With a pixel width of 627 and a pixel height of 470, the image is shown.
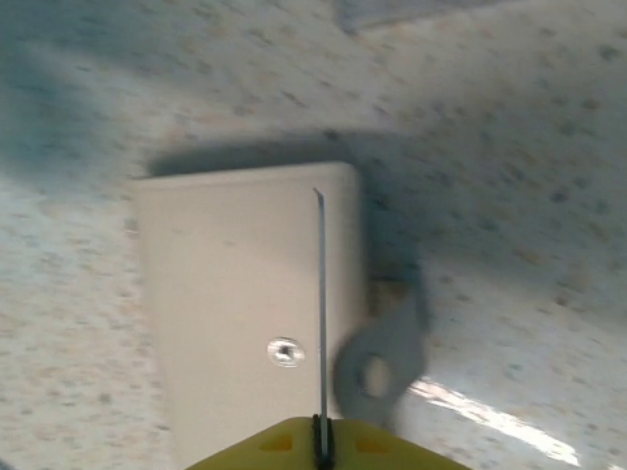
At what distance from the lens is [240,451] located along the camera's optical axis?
0.249ft

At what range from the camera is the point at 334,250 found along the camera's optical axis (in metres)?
0.132

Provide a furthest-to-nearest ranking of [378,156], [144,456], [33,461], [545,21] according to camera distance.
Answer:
[33,461], [144,456], [378,156], [545,21]

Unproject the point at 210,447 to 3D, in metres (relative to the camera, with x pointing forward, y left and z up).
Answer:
(0.163, 0.033, -0.069)

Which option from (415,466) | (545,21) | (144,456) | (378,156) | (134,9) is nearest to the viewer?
(415,466)

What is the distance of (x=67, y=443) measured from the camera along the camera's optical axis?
212 millimetres

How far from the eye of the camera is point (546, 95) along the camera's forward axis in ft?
0.411

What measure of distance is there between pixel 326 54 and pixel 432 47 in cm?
2.9

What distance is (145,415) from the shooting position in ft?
0.633

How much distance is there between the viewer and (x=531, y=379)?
0.450 ft

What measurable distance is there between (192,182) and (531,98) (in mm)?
92

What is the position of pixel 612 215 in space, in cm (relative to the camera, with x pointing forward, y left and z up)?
(12.4, -7.3, 0.5)

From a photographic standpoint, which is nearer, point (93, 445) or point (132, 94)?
point (132, 94)

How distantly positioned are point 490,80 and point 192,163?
93mm

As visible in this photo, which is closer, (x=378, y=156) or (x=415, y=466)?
(x=415, y=466)

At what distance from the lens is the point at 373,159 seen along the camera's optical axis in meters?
0.144

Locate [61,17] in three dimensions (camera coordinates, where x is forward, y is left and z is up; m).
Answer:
(0.177, 0.086, 0.074)

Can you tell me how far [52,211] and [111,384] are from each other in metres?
0.070

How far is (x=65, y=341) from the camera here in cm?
20.2

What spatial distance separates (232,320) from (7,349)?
12.9 cm

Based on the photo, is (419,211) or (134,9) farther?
(134,9)

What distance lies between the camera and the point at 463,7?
0.129 m

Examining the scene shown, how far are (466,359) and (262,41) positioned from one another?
109 mm
